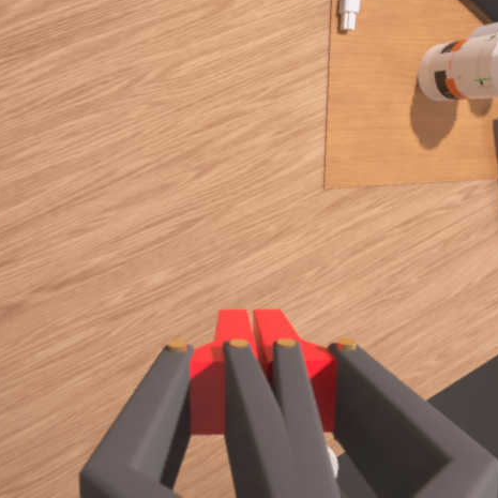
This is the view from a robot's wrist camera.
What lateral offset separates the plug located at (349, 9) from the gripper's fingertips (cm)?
12.3cm right

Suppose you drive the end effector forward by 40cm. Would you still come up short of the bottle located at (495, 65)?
no

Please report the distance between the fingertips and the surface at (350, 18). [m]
0.418m

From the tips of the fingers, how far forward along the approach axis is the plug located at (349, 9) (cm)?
35.0cm

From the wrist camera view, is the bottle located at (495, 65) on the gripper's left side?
no

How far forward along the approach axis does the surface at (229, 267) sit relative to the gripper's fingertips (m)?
0.345m

